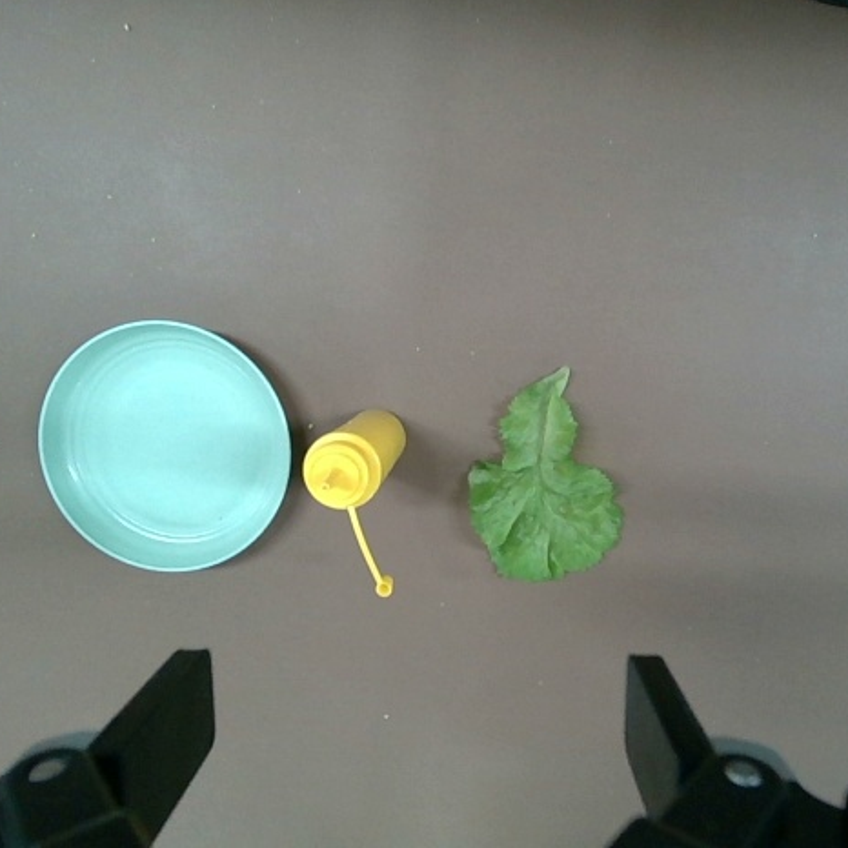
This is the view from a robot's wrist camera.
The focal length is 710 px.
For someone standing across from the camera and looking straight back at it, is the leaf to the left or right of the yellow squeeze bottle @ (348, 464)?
left

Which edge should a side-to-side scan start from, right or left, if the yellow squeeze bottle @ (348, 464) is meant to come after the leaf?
right

